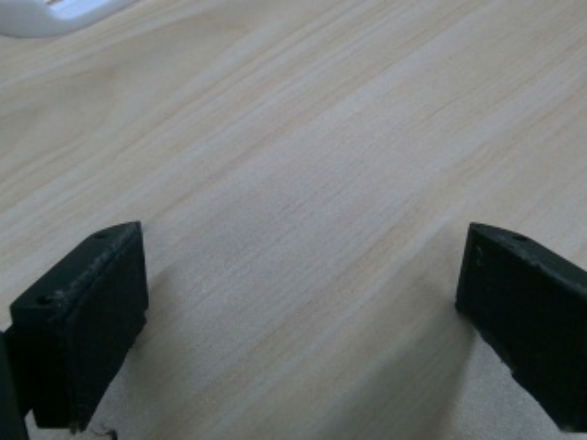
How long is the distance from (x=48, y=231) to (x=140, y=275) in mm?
44

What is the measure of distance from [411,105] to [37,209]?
0.408 ft

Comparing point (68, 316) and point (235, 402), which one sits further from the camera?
point (235, 402)

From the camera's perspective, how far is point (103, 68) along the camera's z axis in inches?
5.52

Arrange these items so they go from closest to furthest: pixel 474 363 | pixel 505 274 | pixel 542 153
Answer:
pixel 505 274
pixel 474 363
pixel 542 153

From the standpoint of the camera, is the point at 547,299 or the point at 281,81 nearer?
the point at 547,299

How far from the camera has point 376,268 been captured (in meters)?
0.110

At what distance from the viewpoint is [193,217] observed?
4.51 inches

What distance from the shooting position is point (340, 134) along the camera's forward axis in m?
0.131

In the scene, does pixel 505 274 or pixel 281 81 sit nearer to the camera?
pixel 505 274

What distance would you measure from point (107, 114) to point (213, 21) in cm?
5.9

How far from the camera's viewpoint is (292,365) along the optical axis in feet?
0.319

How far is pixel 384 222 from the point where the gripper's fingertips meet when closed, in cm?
2.5

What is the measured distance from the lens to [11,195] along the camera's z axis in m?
0.114

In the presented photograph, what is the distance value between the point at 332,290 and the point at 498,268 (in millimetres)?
40

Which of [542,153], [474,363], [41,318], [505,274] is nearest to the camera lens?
[41,318]

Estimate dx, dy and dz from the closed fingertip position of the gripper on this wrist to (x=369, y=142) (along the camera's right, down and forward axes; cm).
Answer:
(2.2, -3.3, 1.7)

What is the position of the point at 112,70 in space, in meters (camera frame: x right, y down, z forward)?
(-0.066, -0.054, 0.140)

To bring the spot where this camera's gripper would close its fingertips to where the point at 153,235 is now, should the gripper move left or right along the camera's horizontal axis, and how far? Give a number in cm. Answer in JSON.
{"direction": "left", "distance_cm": 4.2}

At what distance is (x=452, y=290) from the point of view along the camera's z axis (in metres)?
0.109

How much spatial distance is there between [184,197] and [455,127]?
0.300 feet

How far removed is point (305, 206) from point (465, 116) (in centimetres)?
6.6

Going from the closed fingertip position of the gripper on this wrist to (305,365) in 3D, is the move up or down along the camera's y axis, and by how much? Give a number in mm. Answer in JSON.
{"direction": "down", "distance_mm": 28}

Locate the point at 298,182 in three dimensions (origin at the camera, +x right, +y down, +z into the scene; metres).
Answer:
(0.001, -0.011, 0.122)

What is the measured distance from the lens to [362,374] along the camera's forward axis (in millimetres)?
97

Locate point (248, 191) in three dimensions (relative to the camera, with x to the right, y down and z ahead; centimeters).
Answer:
(-1.4, -0.9, 11.9)

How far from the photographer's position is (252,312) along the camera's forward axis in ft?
0.337
